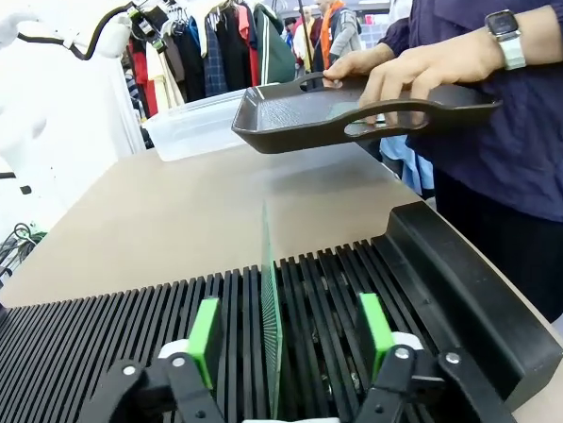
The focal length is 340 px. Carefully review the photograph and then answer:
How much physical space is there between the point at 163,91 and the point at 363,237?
1847 mm

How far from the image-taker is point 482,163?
364 millimetres

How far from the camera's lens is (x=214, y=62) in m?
1.735

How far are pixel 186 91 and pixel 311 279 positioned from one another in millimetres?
1894

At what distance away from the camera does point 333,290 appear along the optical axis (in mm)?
238

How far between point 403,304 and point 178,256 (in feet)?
0.815

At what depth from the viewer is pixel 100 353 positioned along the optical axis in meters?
0.218

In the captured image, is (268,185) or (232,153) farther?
(232,153)

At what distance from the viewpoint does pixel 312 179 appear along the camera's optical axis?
0.484 meters

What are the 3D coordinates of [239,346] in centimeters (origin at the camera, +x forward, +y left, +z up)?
(20.7, 2.8, -8.7)

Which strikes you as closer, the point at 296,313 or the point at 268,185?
the point at 296,313

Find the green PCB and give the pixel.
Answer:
(270, 330)

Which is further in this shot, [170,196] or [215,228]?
[170,196]

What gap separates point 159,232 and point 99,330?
0.668 feet

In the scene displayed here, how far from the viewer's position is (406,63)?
0.312 m

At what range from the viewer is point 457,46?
0.962 ft

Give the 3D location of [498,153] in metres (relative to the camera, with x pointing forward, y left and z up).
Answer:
(0.338, -0.253, 0.069)

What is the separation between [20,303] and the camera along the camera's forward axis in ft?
1.059
